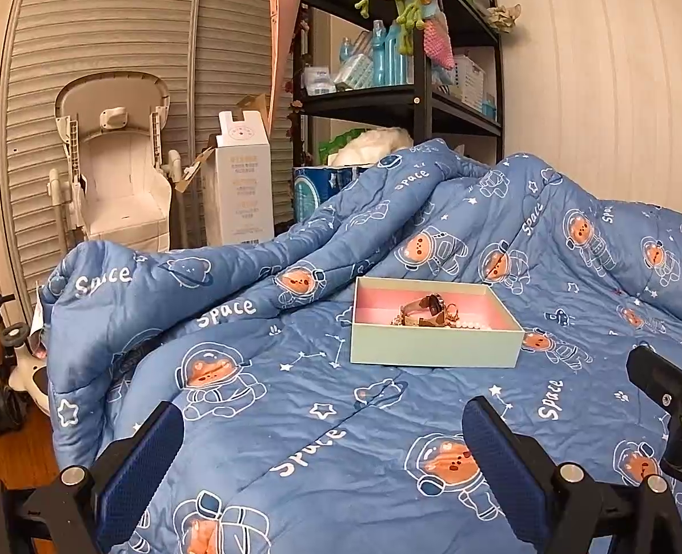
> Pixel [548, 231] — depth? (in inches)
Roughly 22.0 in.
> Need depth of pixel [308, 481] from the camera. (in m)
0.213 m.
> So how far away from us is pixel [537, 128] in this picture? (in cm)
Estimated at 126.1 cm.
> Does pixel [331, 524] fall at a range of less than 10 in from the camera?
yes
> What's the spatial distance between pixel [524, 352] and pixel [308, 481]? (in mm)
About 319 mm.
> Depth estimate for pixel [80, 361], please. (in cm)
26.7 cm.
